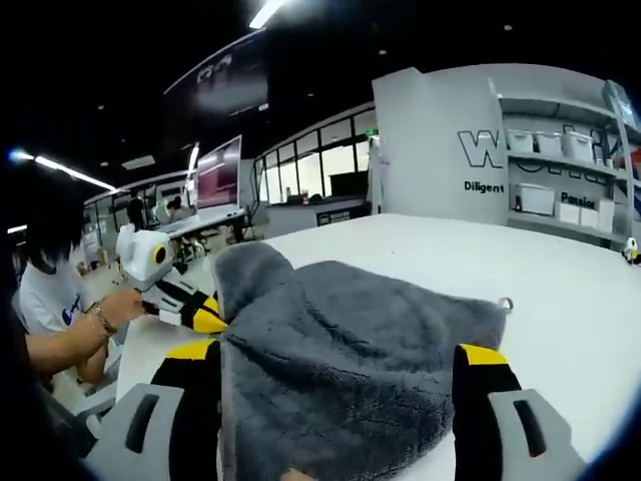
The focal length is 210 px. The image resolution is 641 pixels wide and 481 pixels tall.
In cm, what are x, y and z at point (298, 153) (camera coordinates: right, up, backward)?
(-90.0, 249.1, -501.6)

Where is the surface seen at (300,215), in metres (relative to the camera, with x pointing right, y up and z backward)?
(-0.399, 0.419, -2.534)

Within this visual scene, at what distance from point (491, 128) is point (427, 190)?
4.048ft

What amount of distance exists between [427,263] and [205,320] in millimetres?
421

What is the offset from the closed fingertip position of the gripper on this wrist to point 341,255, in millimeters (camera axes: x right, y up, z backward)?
(6, 44, -399)

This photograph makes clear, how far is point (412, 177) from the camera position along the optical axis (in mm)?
2572

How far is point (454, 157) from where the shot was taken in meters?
2.120

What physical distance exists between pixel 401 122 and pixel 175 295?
3.011 m

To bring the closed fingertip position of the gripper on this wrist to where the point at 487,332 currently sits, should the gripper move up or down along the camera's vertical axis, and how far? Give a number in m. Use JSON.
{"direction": "down", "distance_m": 0.030}

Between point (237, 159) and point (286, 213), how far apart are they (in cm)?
220.7

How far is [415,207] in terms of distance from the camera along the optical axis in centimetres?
267.6

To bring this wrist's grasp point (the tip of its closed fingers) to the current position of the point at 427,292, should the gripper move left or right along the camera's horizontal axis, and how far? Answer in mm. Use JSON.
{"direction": "right", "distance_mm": 119}

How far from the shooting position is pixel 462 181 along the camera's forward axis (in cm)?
215.1

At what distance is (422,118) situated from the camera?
7.206 feet

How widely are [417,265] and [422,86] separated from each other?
2.892m

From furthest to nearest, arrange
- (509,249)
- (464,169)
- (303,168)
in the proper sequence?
(303,168) > (464,169) > (509,249)

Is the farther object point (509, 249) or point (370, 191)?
point (370, 191)

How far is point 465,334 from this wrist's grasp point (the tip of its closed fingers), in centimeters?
13.7

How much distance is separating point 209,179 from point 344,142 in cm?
389.3

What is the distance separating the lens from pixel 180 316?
0.690 feet

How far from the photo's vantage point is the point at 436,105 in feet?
6.594

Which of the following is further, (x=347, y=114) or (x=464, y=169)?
(x=347, y=114)

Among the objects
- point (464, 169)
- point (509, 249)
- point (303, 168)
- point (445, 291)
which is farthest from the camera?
point (303, 168)

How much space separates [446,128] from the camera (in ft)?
6.726

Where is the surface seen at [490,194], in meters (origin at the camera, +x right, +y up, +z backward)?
(1.828, 0.650, -1.924)

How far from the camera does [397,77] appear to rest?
213.4 cm

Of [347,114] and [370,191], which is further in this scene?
[347,114]
